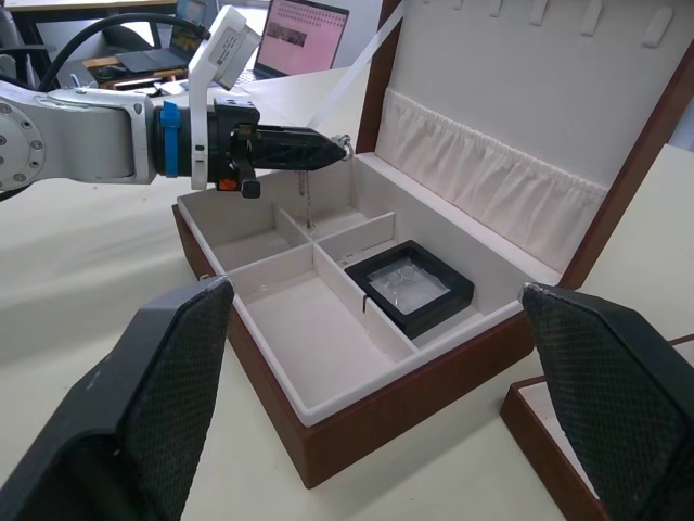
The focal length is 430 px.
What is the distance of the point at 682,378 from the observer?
6.1 centimetres

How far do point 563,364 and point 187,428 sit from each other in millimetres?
73

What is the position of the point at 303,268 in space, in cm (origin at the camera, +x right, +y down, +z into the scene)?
(-3.2, 0.7, 32.5)

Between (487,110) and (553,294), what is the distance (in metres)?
0.241

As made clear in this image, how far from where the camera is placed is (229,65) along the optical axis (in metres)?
0.268

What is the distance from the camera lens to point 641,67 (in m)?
0.210

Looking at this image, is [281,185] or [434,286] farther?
[281,185]

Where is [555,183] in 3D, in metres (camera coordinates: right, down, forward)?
(0.130, -0.046, 0.258)

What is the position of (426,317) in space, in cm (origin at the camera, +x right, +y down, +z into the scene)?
(5.3, 3.8, 27.3)

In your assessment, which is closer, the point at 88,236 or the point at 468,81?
the point at 468,81

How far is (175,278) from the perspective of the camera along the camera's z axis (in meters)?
0.336

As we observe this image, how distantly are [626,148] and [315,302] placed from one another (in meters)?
0.211

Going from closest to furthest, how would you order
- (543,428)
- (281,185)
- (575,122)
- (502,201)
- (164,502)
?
(164,502) → (543,428) → (575,122) → (502,201) → (281,185)

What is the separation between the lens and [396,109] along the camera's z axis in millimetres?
365

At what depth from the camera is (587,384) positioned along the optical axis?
7.7cm

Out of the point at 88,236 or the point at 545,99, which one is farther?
the point at 88,236

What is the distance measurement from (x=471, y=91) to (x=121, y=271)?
0.306m

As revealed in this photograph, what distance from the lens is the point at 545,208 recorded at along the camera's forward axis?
0.871 feet

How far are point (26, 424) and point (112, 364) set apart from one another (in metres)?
0.239

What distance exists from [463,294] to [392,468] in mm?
123

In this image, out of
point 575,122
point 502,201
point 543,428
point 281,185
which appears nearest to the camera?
point 543,428

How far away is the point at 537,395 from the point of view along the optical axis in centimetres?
22.7

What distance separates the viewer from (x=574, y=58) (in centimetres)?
23.6
